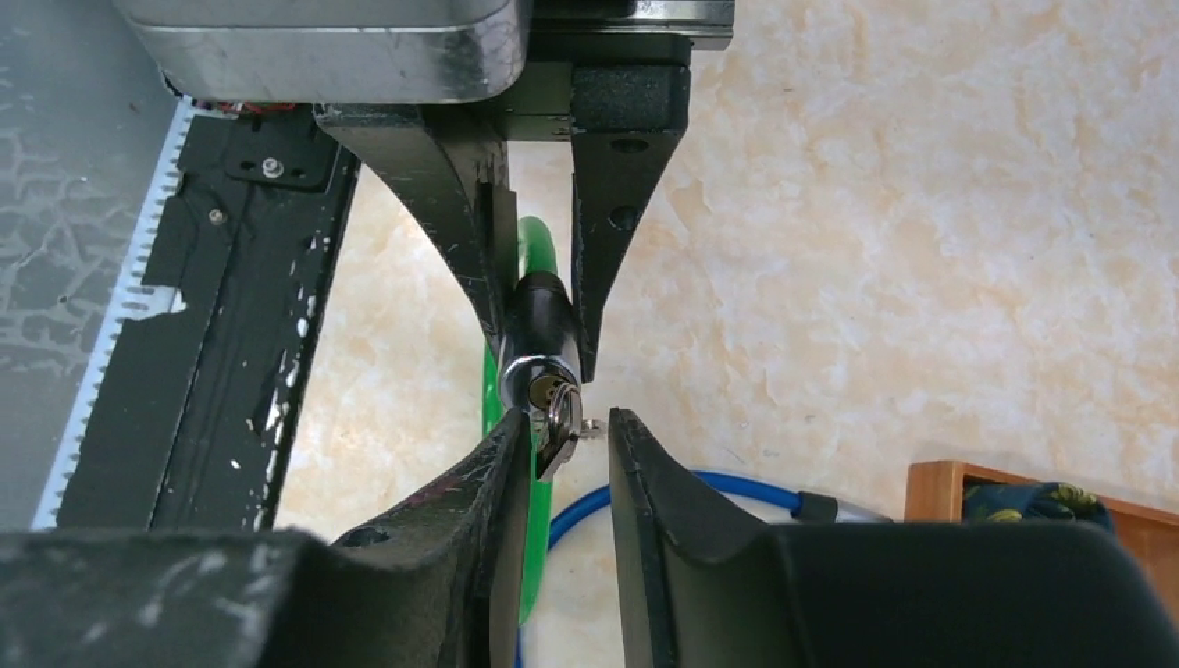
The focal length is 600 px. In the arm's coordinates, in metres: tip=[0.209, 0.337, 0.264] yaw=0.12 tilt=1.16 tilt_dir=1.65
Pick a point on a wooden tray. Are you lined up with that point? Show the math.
Wooden tray: at (939, 479)
Where the gripper would land if lowered vertically: (573, 421)
Error right in the picture ≈ 0.249 m
Error up in the picture ≈ 0.000 m
Picture right, in the arm's axes = (cos(yaw), sin(yaw)) = (cos(0.12), sin(0.12)) = (0.993, 0.120)
Picture up, in the arm's axes = (-sin(yaw), cos(yaw)) = (-0.120, 0.993)
Move = error right * picture right + error up * picture up = 0.249 * (0.993, 0.120) + 0.000 * (-0.120, 0.993) = (0.247, 0.030) m
Target = tip + move = (0.209, 0.337) + (0.247, 0.030) = (0.456, 0.367) m
Distance to move = sqrt(0.247^2 + 0.030^2) = 0.249 m
Lined up (within 0.02 m)? 0.249 >= 0.02, so no
